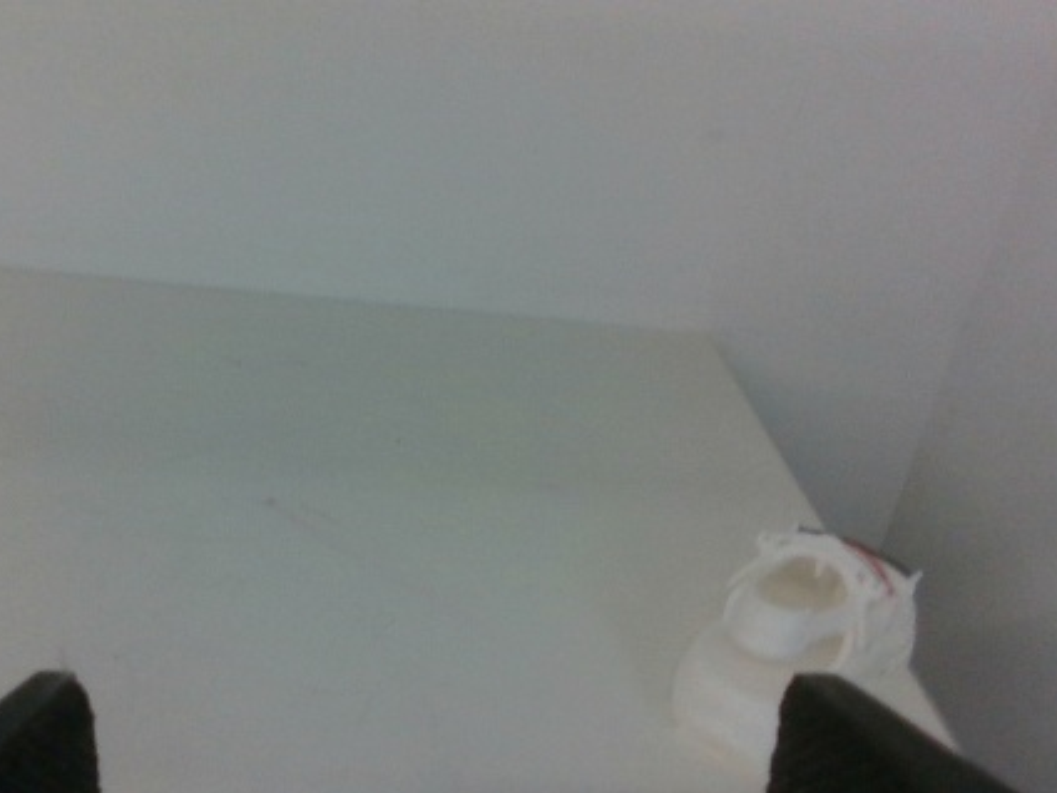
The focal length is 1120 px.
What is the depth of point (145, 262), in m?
0.66
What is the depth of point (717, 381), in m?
0.62
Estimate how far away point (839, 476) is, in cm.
74.4
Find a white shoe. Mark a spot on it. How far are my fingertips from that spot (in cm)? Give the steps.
Where the fingertips would meet: pixel (443, 744), depth ≈ 11.9 cm
White shoe: pixel (799, 652), depth ≈ 35.5 cm
Forward = object depth - fingertip depth = 35.5 - 11.9 = 23.6 cm
Right of the fingertips ≈ 12.5 cm
Down from the fingertips ≈ 3.4 cm
Total distance = √(forward² + right² + down²) = √(23.6² + 12.5² + 3.4²) = 26.9 cm
